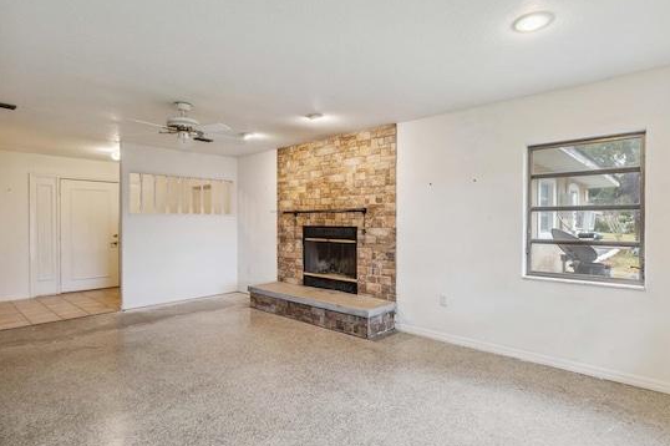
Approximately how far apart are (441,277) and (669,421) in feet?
7.36

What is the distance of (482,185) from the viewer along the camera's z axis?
386 cm

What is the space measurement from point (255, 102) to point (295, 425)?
3.04m

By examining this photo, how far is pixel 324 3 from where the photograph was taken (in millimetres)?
2150

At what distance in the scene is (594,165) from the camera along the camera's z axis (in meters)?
3.26

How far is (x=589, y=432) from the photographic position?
2.23 meters

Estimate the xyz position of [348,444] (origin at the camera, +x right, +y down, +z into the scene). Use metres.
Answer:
(0.08, 1.35, 2.19)

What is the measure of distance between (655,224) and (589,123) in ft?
3.33

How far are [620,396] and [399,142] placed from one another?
3.36 metres

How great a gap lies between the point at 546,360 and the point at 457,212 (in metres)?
1.72

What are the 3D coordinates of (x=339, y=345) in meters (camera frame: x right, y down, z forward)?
(0.06, 1.36, 4.04)

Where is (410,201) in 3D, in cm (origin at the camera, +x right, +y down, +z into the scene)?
(94, -26, 451)

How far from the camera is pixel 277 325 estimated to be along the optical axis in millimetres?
4865

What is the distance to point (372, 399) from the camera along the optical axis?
109 inches

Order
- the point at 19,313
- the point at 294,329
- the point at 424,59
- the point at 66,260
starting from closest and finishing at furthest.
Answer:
the point at 424,59 → the point at 294,329 → the point at 19,313 → the point at 66,260

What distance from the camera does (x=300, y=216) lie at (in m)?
6.00

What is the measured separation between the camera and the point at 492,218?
12.4 ft

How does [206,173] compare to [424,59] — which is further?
[206,173]

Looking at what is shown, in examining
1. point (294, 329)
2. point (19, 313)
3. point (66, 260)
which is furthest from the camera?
point (66, 260)

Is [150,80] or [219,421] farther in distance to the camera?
[150,80]

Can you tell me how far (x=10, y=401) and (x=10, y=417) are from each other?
1.04ft

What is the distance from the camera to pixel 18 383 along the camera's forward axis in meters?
3.21

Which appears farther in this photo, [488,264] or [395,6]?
[488,264]
